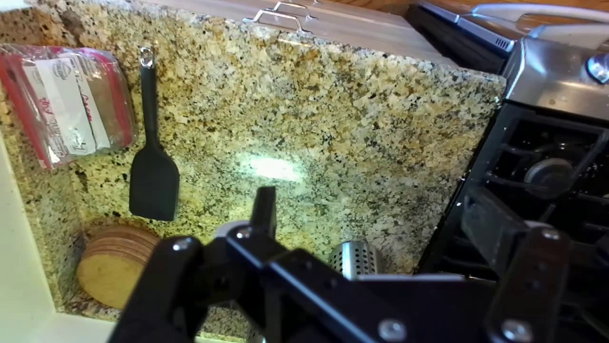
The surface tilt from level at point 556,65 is 52°.
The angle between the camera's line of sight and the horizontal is 58°.
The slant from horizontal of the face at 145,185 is 3°.
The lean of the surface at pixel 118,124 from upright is 35°.
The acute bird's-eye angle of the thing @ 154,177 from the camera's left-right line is 77°.
